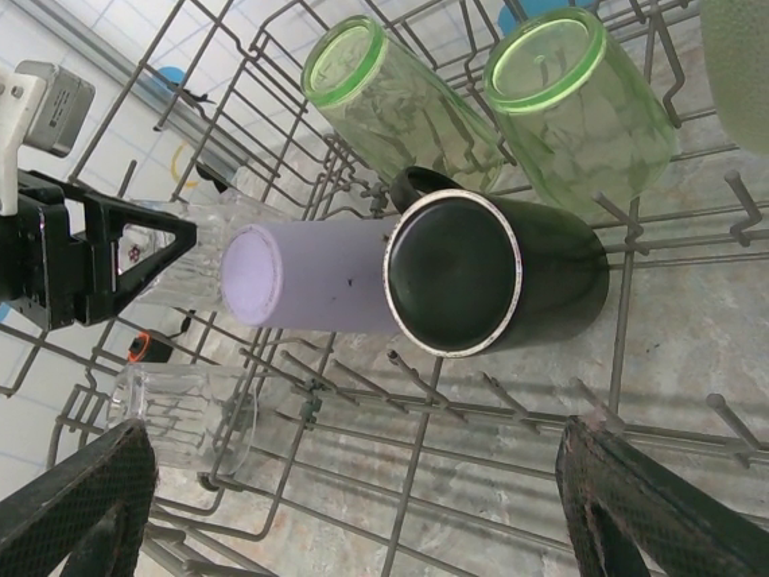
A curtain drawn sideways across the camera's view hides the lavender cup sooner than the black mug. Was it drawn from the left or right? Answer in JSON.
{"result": "left"}
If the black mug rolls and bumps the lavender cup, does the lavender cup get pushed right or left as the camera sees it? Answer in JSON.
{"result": "left"}
